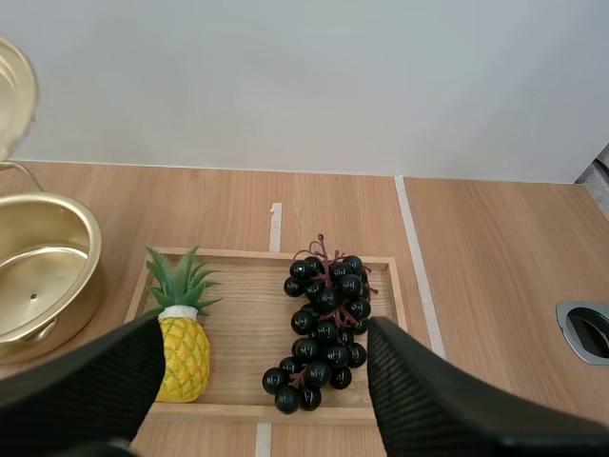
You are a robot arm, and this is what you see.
Measured from the camera, the pot at (39, 272) is 37 cm away.
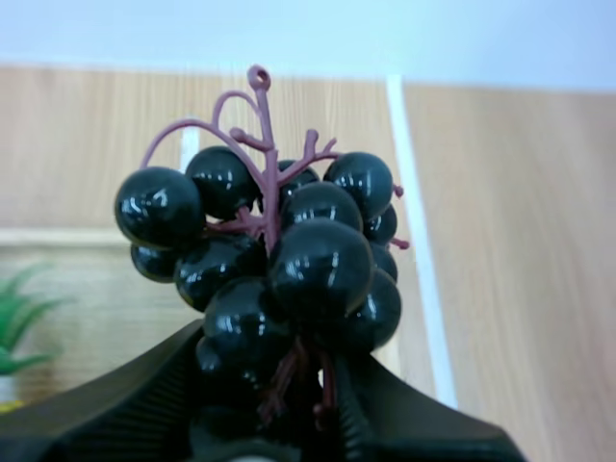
Measured from the camera, the point at (419, 87) is 37 cm away.
